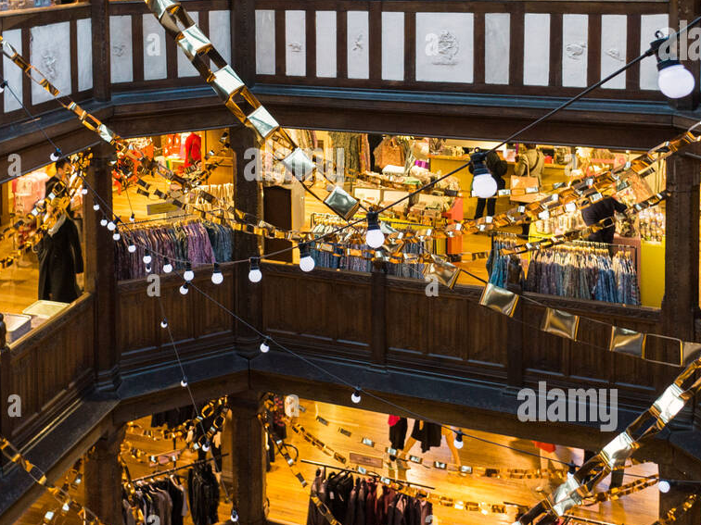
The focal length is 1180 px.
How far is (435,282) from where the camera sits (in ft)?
39.1

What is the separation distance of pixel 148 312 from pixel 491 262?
139 inches

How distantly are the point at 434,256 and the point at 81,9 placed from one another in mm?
5124

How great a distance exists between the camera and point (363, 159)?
1475cm

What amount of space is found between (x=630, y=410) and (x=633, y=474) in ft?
4.98

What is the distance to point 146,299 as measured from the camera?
12029 mm

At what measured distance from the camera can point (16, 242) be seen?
10.6 metres

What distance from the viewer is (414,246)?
12.4 meters

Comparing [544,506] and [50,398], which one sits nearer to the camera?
[544,506]

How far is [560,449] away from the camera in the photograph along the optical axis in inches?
553

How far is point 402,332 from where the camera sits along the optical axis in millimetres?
12234

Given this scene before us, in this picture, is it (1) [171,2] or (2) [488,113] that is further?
(2) [488,113]

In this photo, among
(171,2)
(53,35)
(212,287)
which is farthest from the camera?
(212,287)

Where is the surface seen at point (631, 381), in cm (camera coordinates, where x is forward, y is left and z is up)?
(1125, -263, -111)

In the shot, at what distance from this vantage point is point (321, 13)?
11966 millimetres

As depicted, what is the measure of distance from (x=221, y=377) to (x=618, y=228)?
14.5 ft

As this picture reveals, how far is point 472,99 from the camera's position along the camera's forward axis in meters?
11.4

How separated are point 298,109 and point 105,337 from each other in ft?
10.1

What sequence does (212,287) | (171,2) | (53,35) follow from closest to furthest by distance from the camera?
(171,2) < (53,35) < (212,287)

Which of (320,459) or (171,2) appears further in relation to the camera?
(320,459)

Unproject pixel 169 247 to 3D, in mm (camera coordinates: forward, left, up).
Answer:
(11993, 1857, 151)

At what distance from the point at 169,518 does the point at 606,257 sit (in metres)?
5.40

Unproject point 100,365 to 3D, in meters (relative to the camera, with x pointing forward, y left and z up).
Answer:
(11.68, 2.49, -1.03)
